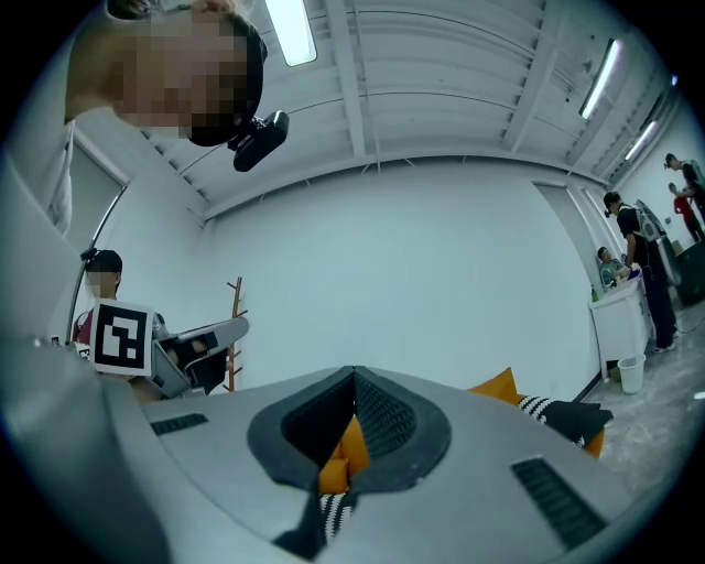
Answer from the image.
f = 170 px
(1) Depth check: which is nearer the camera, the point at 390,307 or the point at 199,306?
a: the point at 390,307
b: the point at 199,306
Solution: a
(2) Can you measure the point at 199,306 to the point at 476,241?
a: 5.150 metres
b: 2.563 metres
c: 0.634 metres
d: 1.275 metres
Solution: b
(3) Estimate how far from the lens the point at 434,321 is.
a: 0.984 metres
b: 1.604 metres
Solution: a
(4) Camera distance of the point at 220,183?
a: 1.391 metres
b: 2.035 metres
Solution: a
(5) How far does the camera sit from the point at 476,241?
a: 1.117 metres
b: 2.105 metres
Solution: a
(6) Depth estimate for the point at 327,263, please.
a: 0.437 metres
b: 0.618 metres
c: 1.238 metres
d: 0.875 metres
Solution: c
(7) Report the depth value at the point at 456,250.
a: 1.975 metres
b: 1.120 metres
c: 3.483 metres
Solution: b
